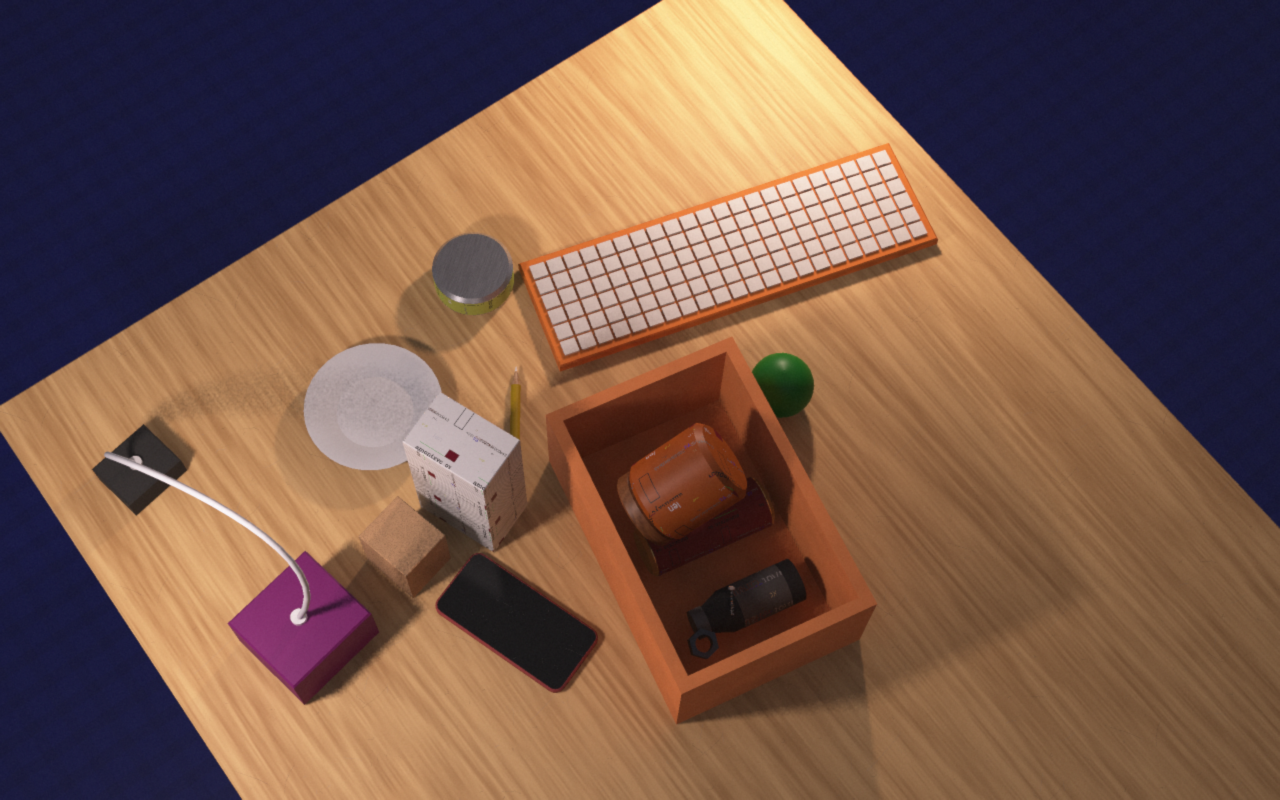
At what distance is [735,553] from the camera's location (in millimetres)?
1737

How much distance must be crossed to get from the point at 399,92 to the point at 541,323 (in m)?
1.262

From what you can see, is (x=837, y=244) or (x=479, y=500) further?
(x=837, y=244)

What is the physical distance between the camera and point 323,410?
178.1 centimetres

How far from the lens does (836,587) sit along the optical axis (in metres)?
1.660

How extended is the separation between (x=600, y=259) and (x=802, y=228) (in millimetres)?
220

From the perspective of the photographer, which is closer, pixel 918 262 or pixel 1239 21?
pixel 918 262

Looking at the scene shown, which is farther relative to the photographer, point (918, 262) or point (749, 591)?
point (918, 262)

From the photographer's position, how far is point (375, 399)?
179.5cm

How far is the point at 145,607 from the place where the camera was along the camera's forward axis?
5.597ft

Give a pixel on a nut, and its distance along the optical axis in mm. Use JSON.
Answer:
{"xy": [712, 643], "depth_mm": 1657}

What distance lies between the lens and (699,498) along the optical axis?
1.610 meters

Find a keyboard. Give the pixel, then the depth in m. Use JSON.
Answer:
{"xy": [725, 256], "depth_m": 1.855}

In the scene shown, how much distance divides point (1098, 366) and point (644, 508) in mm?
540

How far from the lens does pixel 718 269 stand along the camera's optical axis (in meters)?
1.852

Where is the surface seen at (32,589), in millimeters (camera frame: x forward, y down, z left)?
(2605, 284, 911)

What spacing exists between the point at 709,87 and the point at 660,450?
1.701 feet

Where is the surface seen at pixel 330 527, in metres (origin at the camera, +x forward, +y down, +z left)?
(1.743, 0.128, 0.310)

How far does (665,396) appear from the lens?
1.728m
